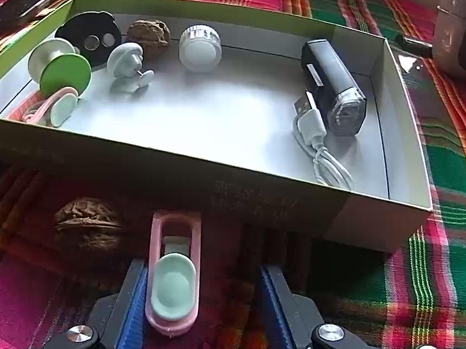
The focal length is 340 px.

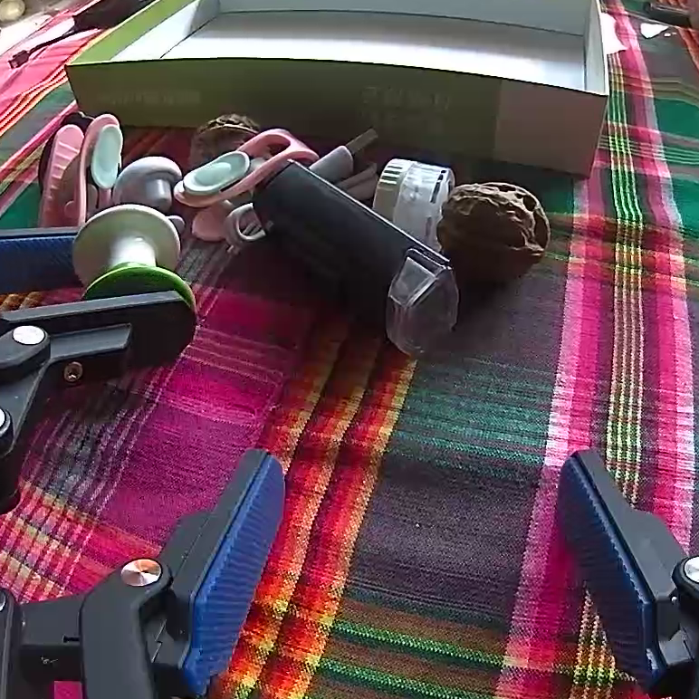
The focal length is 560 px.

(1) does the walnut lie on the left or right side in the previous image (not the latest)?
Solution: left
